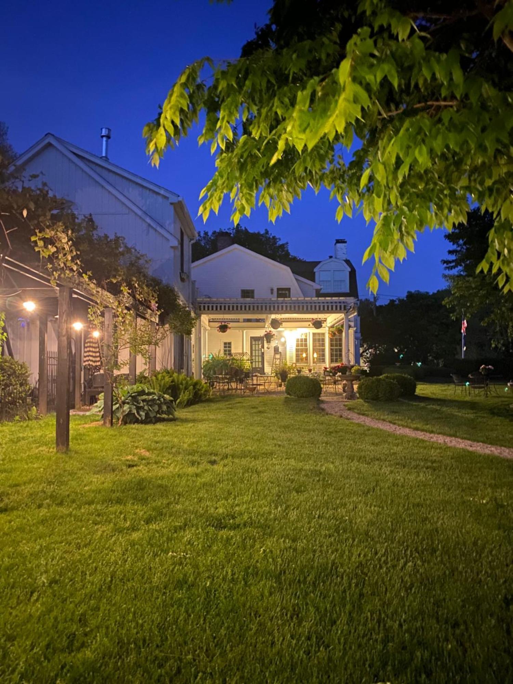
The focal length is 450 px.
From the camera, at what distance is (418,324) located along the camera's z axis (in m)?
36.3

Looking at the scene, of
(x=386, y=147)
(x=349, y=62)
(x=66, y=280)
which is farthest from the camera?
(x=66, y=280)

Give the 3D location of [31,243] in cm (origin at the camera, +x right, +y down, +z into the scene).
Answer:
(-450, -197, 909)

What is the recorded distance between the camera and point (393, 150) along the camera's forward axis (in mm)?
2109

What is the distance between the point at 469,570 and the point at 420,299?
3717 cm

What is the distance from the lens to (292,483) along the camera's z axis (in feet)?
17.4

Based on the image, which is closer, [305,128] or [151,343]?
[305,128]

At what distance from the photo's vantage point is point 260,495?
188 inches

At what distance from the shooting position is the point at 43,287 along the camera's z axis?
8.54m

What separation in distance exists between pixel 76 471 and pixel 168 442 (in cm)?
215

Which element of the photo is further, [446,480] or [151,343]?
[151,343]

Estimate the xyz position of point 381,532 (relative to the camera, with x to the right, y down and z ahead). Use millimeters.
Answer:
(1046, 1592, 3799)

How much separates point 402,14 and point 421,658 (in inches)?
139

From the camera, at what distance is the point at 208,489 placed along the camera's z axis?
496 cm

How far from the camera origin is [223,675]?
2.10 m

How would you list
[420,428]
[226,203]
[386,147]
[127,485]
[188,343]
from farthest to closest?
[188,343] → [420,428] → [127,485] → [226,203] → [386,147]

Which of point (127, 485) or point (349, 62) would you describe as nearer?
point (349, 62)

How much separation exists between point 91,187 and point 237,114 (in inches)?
572

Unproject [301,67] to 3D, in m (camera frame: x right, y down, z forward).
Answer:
(0.26, -1.63, 2.69)

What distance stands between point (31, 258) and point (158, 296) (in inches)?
181

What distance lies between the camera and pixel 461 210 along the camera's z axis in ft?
10.9

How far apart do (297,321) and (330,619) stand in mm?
22763

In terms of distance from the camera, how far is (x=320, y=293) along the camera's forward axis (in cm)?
2848
